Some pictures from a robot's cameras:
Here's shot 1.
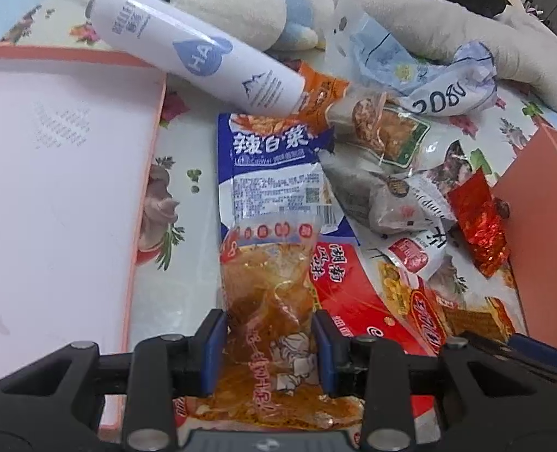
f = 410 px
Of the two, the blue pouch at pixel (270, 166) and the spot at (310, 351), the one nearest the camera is the spot at (310, 351).
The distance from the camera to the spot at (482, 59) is 48 cm.
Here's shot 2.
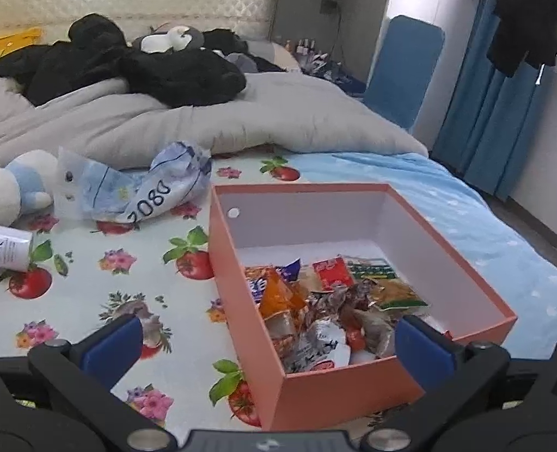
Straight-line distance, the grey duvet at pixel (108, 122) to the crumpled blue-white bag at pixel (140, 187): 25 cm.
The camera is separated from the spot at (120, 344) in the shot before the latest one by 24 cm.
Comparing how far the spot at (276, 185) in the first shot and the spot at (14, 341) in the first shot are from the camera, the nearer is the spot at (14, 341) in the first shot.
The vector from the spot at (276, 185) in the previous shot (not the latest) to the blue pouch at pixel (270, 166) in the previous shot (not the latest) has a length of 2 cm.
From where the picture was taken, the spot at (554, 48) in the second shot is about 120 cm away.
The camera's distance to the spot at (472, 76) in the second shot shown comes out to 224 cm.
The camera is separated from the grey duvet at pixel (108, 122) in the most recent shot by 79 cm.
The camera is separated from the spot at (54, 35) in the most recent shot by 159 cm.
